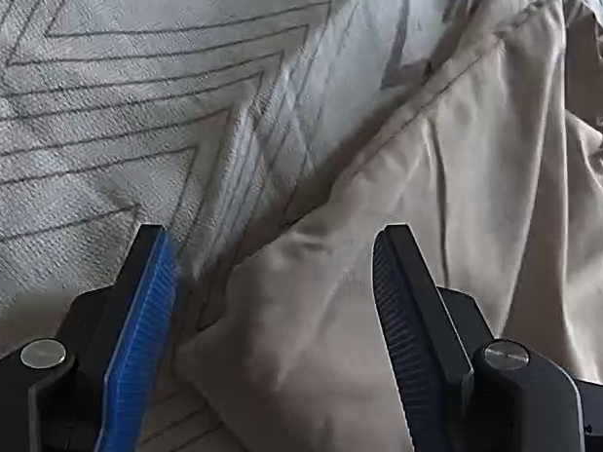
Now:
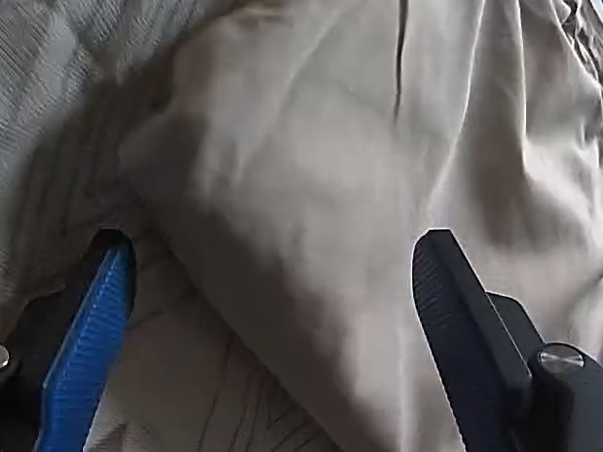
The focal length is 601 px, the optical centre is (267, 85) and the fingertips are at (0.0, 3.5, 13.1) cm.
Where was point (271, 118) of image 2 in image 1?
[309, 336]
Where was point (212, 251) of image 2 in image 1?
[265, 432]
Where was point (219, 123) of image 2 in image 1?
[261, 344]
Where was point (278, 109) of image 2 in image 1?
[316, 327]
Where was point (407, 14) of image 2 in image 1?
[447, 208]
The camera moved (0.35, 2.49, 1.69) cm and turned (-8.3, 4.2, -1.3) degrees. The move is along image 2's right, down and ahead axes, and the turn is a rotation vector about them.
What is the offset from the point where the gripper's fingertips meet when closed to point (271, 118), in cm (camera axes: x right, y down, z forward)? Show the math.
Same point in image 1: (309, 336)
Lens distortion: too large to triangulate
Estimated depth ≈ 12.7 cm
Right of the camera = (x − centre x) × depth / focal length = (271 − 267) × 12.7 / 601 = 0.1 cm
Down from the camera = (y − centre y) × depth / focal length = (118 − 85) × 12.7 / 601 = 0.7 cm
Offset = (right, down, depth) − fingertips = (0.1, 0.7, 12.7) − (0.0, 3.5, 13.1) = (0.1, -2.8, -0.4) cm
Would closing now pinch that exact spot? no
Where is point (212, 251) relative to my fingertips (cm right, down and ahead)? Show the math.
Same point in image 1: (265, 432)
Lens distortion: too large to triangulate
Estimated depth ≈ 12.1 cm
Right of the camera ≈ -1.1 cm
Down from the camera ≈ 3.5 cm
Offset = (right, down, depth) − fingertips = (-1.1, 3.5, 12.1) − (0.0, 3.5, 13.1) = (-1.1, 0.0, -1.0) cm
Would closing now pinch that exact spot? yes
